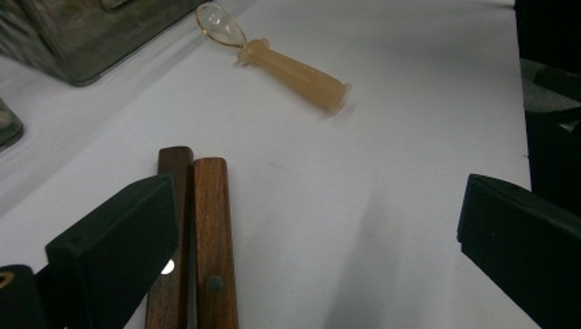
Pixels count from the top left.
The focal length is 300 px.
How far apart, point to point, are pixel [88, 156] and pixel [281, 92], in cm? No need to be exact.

11 cm

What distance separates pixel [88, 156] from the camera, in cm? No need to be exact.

15 cm

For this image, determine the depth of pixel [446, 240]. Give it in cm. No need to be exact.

14 cm

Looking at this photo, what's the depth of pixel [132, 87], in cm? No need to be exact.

18 cm

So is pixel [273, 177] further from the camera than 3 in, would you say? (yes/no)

yes

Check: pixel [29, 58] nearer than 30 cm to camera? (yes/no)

yes

